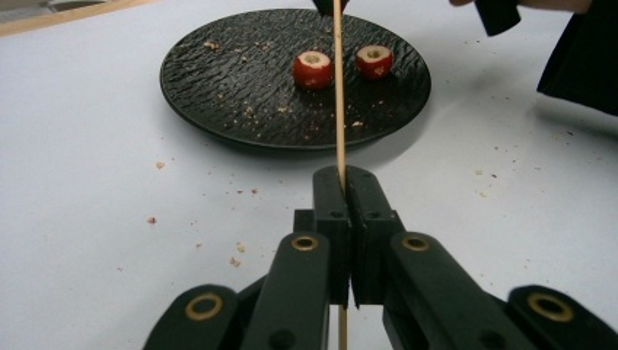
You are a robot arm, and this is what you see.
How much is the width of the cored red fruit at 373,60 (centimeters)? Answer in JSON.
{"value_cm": 2.9}
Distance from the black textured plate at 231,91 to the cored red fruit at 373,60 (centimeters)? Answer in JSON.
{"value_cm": 11.3}
